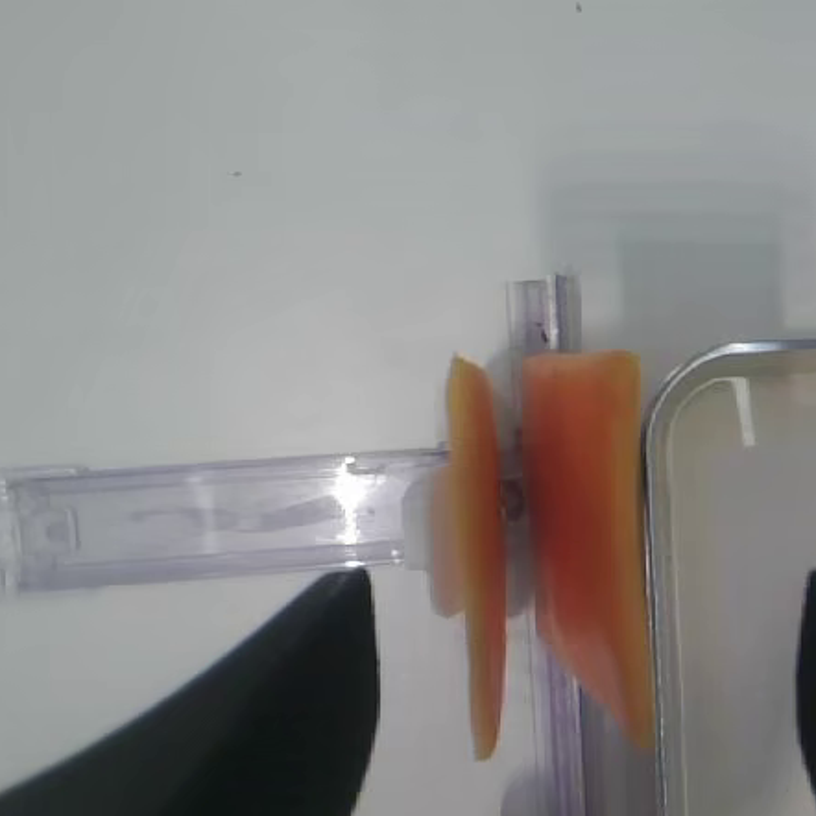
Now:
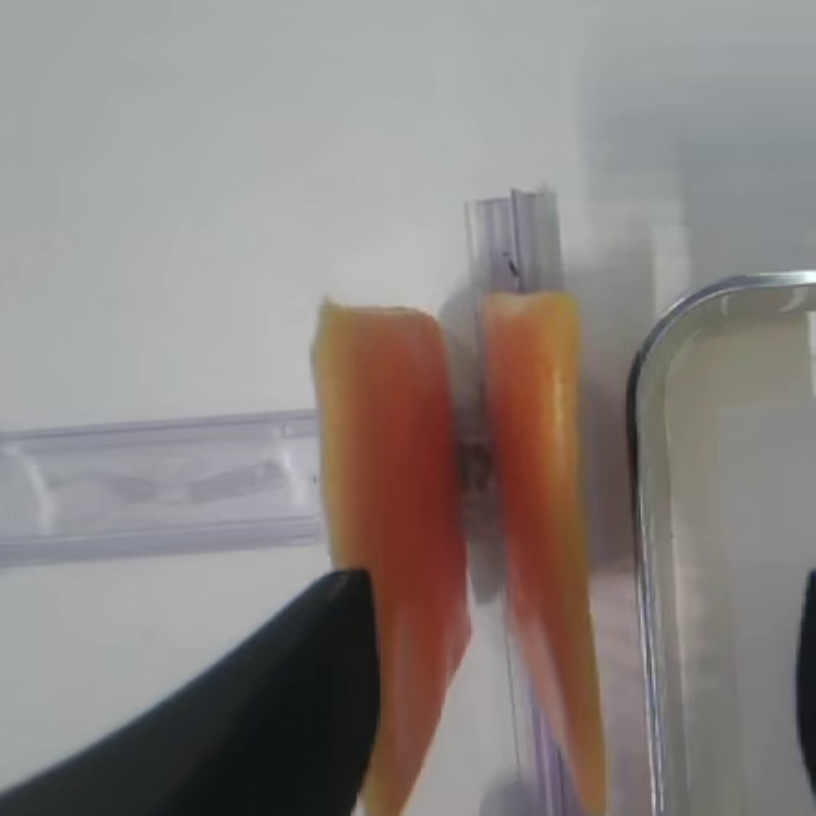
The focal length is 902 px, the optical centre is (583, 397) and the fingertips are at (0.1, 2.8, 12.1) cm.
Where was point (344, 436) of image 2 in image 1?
[467, 465]
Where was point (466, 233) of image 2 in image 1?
[505, 308]
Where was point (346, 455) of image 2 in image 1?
[468, 481]
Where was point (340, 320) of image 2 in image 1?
[472, 368]
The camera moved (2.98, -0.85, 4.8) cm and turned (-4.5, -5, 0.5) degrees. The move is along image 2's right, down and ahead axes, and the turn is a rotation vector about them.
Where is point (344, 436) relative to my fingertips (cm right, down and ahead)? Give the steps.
Same point in image 1: (467, 465)
Lens distortion: small
With the camera's turn undone = (467, 465) rotated by (4.5, 5, -0.5) degrees = (547, 394)
Disparity in x = 547 - 344 = 203 px
Pixels from centre = 547 - 583 = -36 px
Depth = (focal length × move right - pixels from centre × move ahead) / disparity = (902 × 2.98 - (-36) × 4.8) / 203 = (2687.96 - (-172.8)) / 203 = 2860.76 / 203 = 14.1 cm
Right of the camera = (x - centre x) × depth / focal length = (344 - 583) × 14.1 / 902 = -3.7 cm
Down from the camera = (y - centre y) × depth / focal length = (436 - 397) × 14.1 / 902 = 0.6 cm
From the fingertips = (right, down, depth) - fingertips = (-3.7, 0.6, 14.1) - (0.1, 2.8, 12.1) = (-3.8, -2.2, 2.0) cm
Between the fingers? no
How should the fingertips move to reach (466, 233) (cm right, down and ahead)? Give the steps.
Same point in image 1: (505, 308)
Lens distortion: small
With the camera's turn undone = (505, 308) rotated by (4.5, 5, -0.5) degrees = (582, 237)
Disparity in x = 582 - 466 = 116 px
Pixels from centre = 582 - 583 = -1 px
Depth = (focal length × move right - pixels from centre × move ahead) / disparity = (902 × 2.98 - (-1) × 4.8) / 116 = (2687.96 - (-4.8)) / 116 = 2692.76 / 116 = 23.2 cm
Right of the camera = (x - centre x) × depth / focal length = (466 - 583) × 23.2 / 902 = -3.0 cm
Down from the camera = (y - centre y) × depth / focal length = (233 - 397) × 23.2 / 902 = -4.2 cm
From the fingertips = (right, down, depth) - fingertips = (-3.0, -4.2, 23.2) - (0.1, 2.8, 12.1) = (-3.1, -7.0, 11.1) cm
Between the fingers? no
